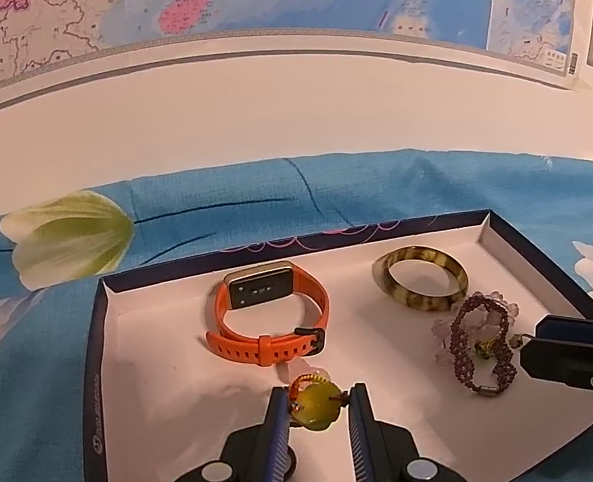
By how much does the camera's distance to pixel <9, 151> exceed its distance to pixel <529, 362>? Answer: 115 mm
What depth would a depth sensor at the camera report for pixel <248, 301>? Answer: 235 mm
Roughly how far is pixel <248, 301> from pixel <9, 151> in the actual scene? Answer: 246 mm
